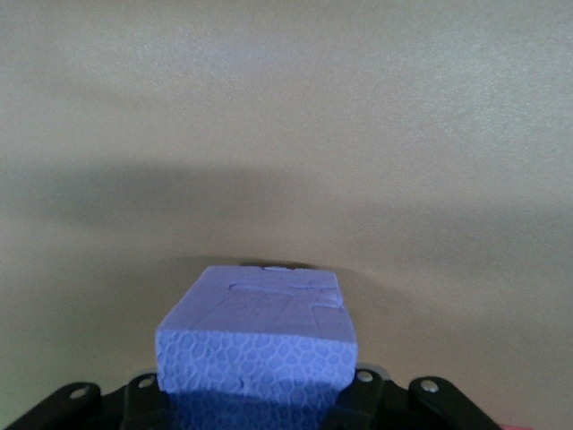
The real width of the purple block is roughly 6.0 cm.
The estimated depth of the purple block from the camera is 10.4 cm.
